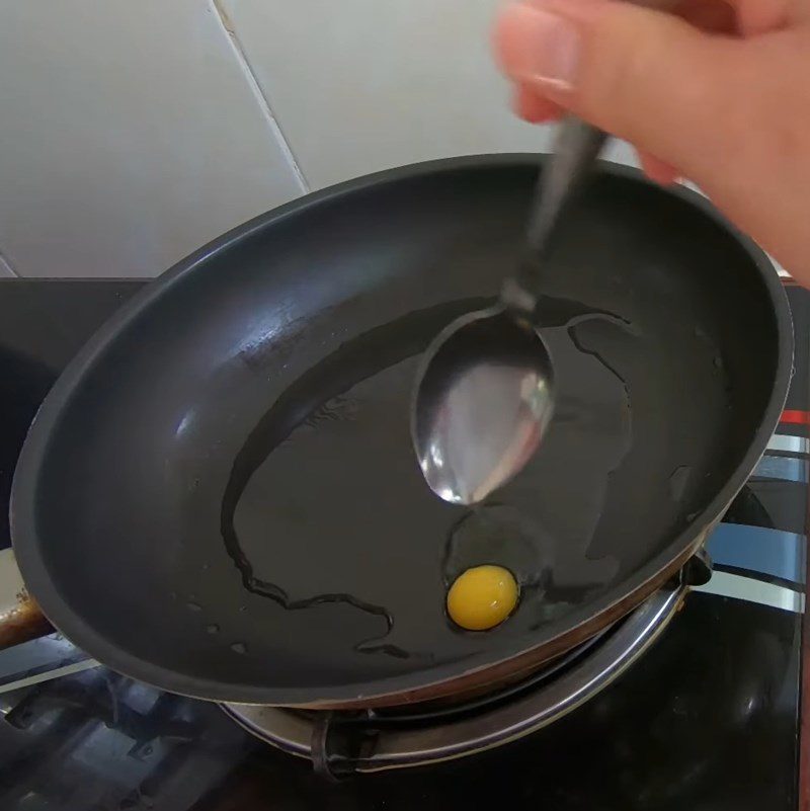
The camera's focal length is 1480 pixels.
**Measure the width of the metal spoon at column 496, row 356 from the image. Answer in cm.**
My estimate is 4.1 centimetres.

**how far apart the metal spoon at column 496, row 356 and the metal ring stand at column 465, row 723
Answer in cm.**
It's about 12.6 centimetres.

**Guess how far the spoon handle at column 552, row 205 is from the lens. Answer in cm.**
44.5 centimetres, roughly.

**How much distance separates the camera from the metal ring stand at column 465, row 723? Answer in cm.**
The metal ring stand at column 465, row 723 sits about 44.4 centimetres away.

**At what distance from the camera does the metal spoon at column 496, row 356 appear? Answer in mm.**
Looks like 501 millimetres.

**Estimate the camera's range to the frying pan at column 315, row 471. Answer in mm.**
The depth is 506 millimetres.

